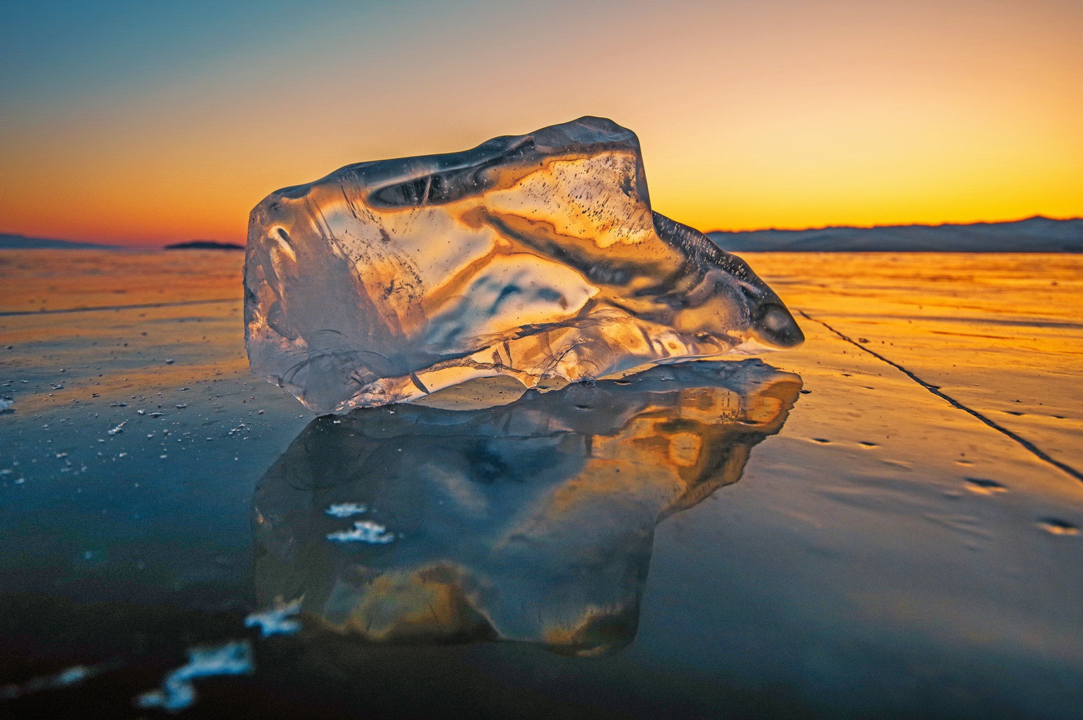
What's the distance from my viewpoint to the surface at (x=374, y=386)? 60.2 centimeters
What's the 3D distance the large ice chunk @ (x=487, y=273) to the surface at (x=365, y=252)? 9.8 centimeters
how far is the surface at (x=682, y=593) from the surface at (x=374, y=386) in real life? 35.8 centimeters
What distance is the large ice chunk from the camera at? 62.1 centimeters
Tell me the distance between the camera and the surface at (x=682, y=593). 30.6 centimeters
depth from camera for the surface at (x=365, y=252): 59.5 centimeters
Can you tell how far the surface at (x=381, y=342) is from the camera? 60.8 centimeters
